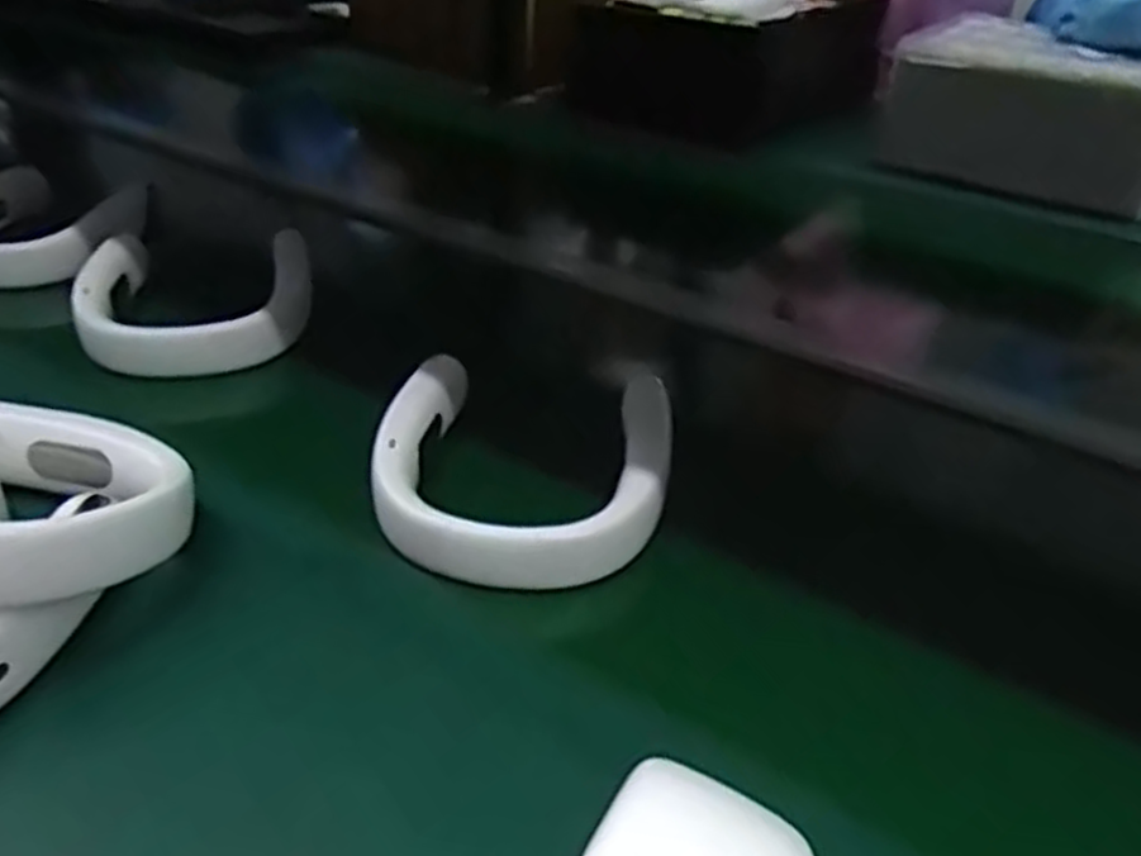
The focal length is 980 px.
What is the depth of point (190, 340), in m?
0.803
